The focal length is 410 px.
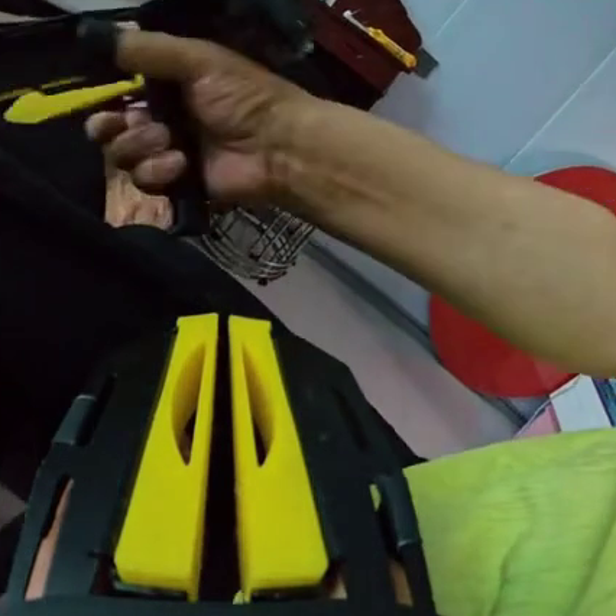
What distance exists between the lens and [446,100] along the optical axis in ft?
5.069

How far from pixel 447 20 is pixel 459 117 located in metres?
0.395

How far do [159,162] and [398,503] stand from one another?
0.676ft

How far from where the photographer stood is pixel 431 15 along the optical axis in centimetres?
135.5

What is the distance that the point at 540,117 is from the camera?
150.1 centimetres

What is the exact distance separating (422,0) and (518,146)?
699mm

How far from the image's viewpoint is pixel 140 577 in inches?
2.13

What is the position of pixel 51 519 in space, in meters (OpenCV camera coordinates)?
(-0.045, 0.039, 0.057)

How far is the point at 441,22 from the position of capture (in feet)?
4.484

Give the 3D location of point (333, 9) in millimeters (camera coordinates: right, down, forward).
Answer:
(142, -1045, 1243)

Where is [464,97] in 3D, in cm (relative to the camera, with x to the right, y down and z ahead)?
(67.4, -84.6, 152.7)

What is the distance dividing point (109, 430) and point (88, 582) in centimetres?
3.2

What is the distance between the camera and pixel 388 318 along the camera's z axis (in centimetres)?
209.1

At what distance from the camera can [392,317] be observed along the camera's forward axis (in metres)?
2.117

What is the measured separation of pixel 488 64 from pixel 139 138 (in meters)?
1.723

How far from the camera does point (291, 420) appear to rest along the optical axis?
8.8 centimetres

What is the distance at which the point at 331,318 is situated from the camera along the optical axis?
185.5 cm
